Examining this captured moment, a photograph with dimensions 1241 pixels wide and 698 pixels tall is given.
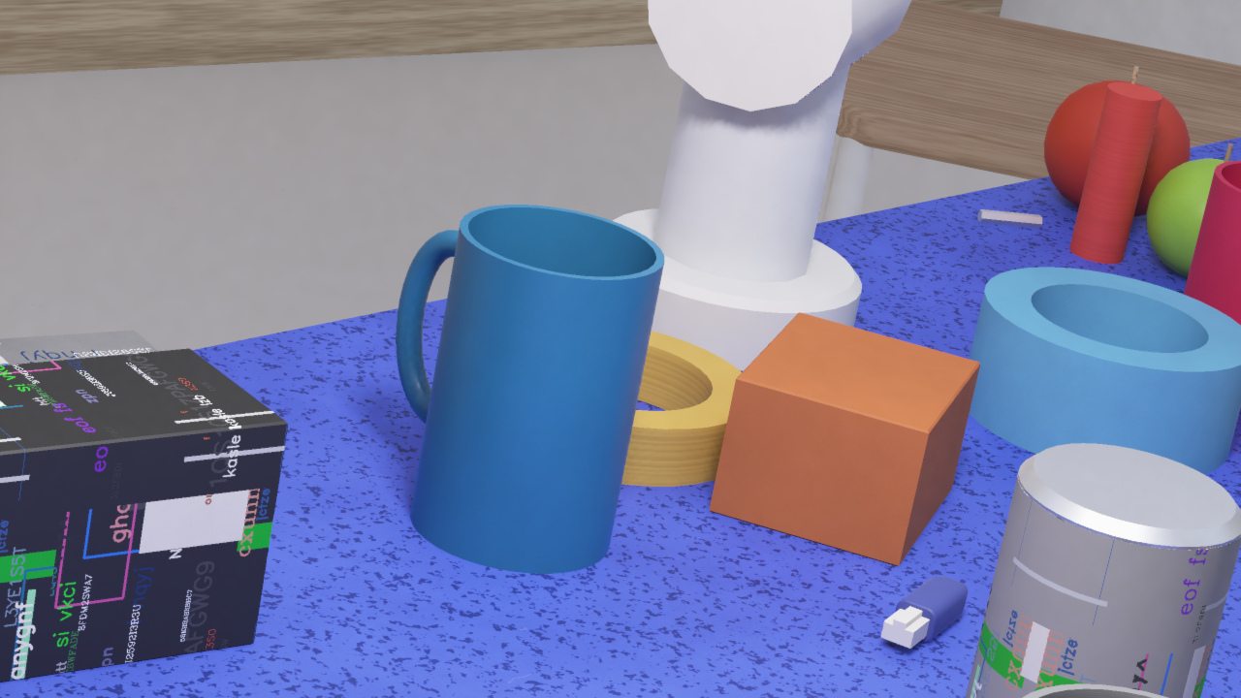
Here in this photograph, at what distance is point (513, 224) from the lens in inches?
50.03

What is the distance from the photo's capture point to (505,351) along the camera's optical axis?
1221 mm

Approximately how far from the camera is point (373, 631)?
46.54 inches

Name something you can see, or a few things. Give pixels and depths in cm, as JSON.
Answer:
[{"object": "cylinder", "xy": [1115, 173], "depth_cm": 169.0}, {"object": "box", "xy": [843, 437], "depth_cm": 130.4}]

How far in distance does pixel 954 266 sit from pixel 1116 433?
0.791 ft

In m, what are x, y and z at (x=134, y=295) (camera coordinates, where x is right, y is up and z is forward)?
(-0.485, 0.054, 3.505)

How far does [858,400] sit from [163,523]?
0.307m

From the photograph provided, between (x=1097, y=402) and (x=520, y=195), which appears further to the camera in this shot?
(x=520, y=195)

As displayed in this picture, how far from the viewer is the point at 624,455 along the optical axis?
1.260 meters

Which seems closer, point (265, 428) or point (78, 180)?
point (265, 428)

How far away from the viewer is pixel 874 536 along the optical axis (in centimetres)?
131.2

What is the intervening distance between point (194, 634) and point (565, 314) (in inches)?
6.88

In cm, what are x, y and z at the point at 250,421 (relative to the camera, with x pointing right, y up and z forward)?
(-11.8, -2.3, 112.3)

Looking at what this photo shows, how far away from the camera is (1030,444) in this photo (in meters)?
1.449

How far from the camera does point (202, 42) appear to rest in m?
4.252

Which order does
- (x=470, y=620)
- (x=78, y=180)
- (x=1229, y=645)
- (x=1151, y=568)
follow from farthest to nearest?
(x=78, y=180), (x=1229, y=645), (x=470, y=620), (x=1151, y=568)

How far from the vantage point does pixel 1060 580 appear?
110.6cm

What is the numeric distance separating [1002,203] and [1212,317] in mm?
281
